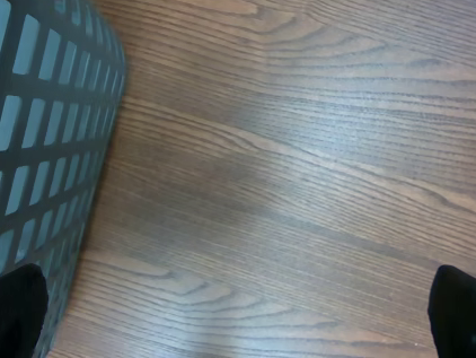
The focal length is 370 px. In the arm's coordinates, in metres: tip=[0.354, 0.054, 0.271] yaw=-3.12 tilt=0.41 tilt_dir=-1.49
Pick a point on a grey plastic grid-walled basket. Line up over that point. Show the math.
Grey plastic grid-walled basket: at (16, 149)
Going straight down, the gripper lands at: (238, 177)
Gap right in the image: about -0.106 m
Gap up in the image: about 0.032 m
Image right, in the arm's axes = (cos(yaw), sin(yaw)) = (cos(-3.12), sin(-3.12)) = (-1.000, -0.022)
Image up, in the arm's axes = (-sin(yaw), cos(yaw)) = (0.022, -1.000)
Move = gap right * image right + gap up * image up = -0.106 * (-1.000, -0.022) + 0.032 * (0.022, -1.000) = (0.107, -0.030) m
Target = tip + move = (0.354, 0.054) + (0.107, -0.030) = (0.461, 0.024) m
Distance to move = sqrt(0.107^2 + (-0.030)^2) = 0.111 m
Lined up to begin with (within 0.02 m)? 0.111 >= 0.02, so no
